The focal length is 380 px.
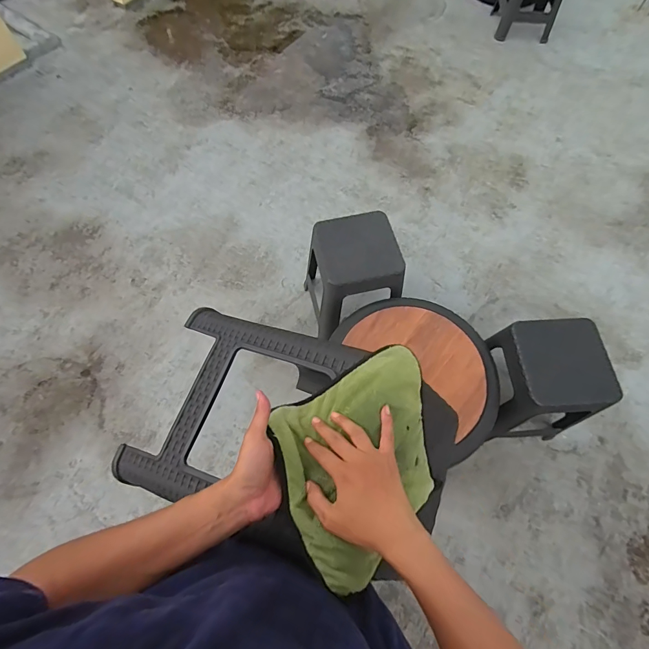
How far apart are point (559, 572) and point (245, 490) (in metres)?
1.444

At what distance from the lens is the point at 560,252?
185.3 centimetres

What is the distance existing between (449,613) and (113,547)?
34.1 centimetres

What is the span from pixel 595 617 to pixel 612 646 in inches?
3.50

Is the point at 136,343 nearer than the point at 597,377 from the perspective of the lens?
No

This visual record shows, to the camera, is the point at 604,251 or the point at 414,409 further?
the point at 604,251

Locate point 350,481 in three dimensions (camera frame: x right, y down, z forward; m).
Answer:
(0.029, 0.177, 0.422)

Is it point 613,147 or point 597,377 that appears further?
point 613,147

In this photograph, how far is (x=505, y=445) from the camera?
4.874 ft

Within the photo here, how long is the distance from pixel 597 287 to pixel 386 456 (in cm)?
189.9

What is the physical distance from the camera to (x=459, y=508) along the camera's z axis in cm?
139.6

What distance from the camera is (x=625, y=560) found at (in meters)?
1.324

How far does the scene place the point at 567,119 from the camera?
87.82 inches

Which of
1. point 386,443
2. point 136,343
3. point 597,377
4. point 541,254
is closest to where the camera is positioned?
point 386,443

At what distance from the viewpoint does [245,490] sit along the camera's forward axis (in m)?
0.419

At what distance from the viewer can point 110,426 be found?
1487 mm

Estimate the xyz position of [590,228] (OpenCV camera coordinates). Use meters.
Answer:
(1.361, -0.491, 1.920)

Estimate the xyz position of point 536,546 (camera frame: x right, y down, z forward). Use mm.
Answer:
(764, 801, 1354)

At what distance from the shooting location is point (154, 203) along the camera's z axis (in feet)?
6.458

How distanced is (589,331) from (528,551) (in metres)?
0.823

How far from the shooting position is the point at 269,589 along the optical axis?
1.089 feet

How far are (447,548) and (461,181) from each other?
176.4 cm

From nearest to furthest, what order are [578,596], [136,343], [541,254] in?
[578,596], [136,343], [541,254]
